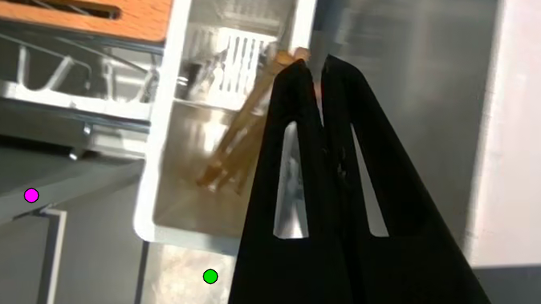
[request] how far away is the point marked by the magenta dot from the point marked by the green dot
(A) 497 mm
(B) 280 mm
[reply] (A)
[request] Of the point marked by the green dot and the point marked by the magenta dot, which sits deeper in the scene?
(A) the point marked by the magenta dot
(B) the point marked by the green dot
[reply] (B)
